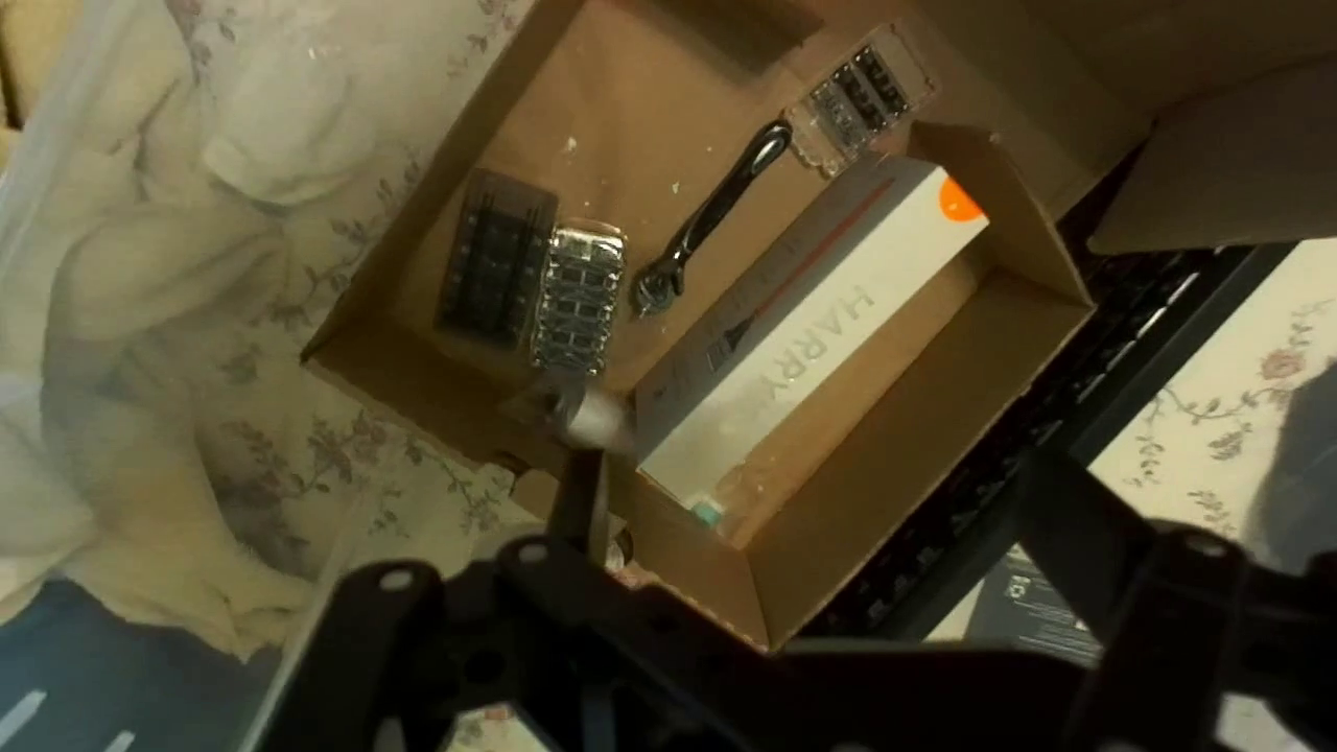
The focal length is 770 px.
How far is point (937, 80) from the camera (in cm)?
41.3
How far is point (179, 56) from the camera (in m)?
0.393
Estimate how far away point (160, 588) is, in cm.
39.5
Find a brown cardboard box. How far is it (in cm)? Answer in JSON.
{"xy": [868, 490], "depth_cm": 43.4}
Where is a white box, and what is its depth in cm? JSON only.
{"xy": [798, 355], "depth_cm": 34.7}
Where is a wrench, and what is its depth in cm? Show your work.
Position in the image: (721, 208)
Endpoints: (635, 313), (792, 126)
Span in pixels = sqrt((792 - 635)**2 + (313 - 126)**2) = 244 px
Real span ~ 13.3 cm
Depth = focal length * real span / span in pixels = 770 * 13.3 / 244 = 42.0 cm
